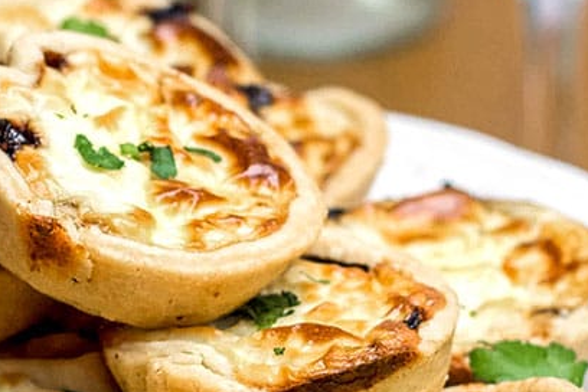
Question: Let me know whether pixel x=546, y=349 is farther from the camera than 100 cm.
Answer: nope

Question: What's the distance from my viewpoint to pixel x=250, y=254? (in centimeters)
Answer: Around 61.0 cm.

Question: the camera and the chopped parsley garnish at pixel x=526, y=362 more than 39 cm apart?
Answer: yep

